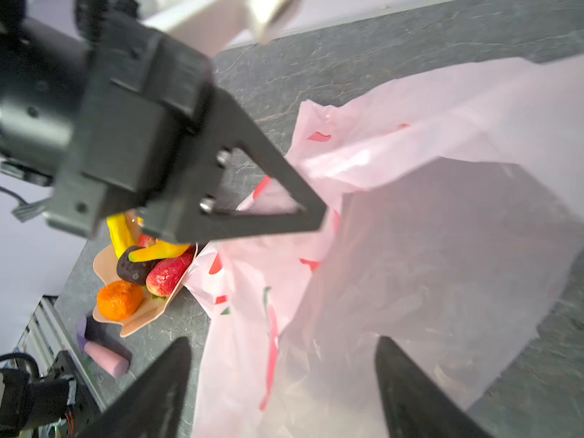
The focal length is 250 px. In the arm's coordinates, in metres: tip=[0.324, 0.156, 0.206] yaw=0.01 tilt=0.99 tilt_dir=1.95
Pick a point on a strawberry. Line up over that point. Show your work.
Strawberry: at (168, 275)
Going straight down, the gripper lands at: (371, 343)
Offset right in the picture ≈ -0.245 m
Offset up in the picture ≈ 0.075 m
Picture right, in the arm's axes = (cos(yaw), sin(yaw)) = (cos(0.01), sin(0.01)) = (1.000, 0.010)
Picture up, in the arm's axes = (-sin(yaw), cos(yaw)) = (-0.010, 1.000)
Move = offset right × picture right + offset up × picture up = -0.245 × (1.000, 0.010) + 0.075 × (-0.010, 1.000) = (-0.246, 0.073) m
New position = tip + move = (0.324, 0.156) + (-0.246, 0.073) = (0.078, 0.229) m
Length of the move = √((-0.246)² + 0.073²) = 0.257 m
Lined up already (within 0.02 m)? 0.257 ≥ 0.02, so no
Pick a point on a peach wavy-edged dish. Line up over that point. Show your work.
Peach wavy-edged dish: at (140, 322)
Going straight down, the gripper lands at: (371, 343)
Offset right in the picture ≈ -0.306 m
Offset up in the picture ≈ 0.021 m
Picture right, in the arm's axes = (cos(yaw), sin(yaw)) = (cos(0.01), sin(0.01)) = (1.000, 0.010)
Picture up, in the arm's axes = (-sin(yaw), cos(yaw)) = (-0.010, 1.000)
Move = offset right × picture right + offset up × picture up = -0.306 × (1.000, 0.010) + 0.021 × (-0.010, 1.000) = (-0.306, 0.018) m
New position = tip + move = (0.324, 0.156) + (-0.306, 0.018) = (0.018, 0.174) m
Length of the move = √((-0.306)² + 0.018²) = 0.307 m
Lined up already (within 0.02 m)? 0.307 ≥ 0.02, so no
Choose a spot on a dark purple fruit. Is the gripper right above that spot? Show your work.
Dark purple fruit: at (132, 267)
Going straight down, the gripper lands at: (371, 343)
Offset right in the picture ≈ -0.301 m
Offset up in the picture ≈ 0.088 m
Picture right, in the arm's axes = (cos(yaw), sin(yaw)) = (cos(0.01), sin(0.01)) = (1.000, 0.010)
Picture up, in the arm's axes = (-sin(yaw), cos(yaw)) = (-0.010, 1.000)
Move = offset right × picture right + offset up × picture up = -0.301 × (1.000, 0.010) + 0.088 × (-0.010, 1.000) = (-0.302, 0.085) m
New position = tip + move = (0.324, 0.156) + (-0.302, 0.085) = (0.022, 0.241) m
Length of the move = √((-0.302)² + 0.085²) = 0.314 m
Lined up (within 0.02 m)? 0.314 ≥ 0.02, so no
